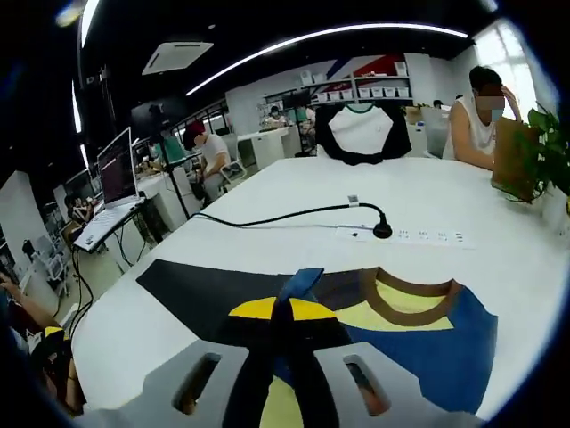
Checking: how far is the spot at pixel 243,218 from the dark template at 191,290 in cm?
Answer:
~24.2 cm.
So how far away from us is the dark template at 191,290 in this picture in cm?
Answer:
~28.1 cm.
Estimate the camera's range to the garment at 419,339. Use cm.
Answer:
~13.0 cm.
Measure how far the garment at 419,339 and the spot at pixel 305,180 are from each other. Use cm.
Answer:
~56.7 cm.
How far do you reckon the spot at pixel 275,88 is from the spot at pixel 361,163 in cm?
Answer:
~535.2 cm.
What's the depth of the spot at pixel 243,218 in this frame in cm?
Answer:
~48.2 cm.
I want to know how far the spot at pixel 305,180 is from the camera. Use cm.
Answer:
~63.3 cm.
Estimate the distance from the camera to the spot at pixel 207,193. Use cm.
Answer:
~203.0 cm.
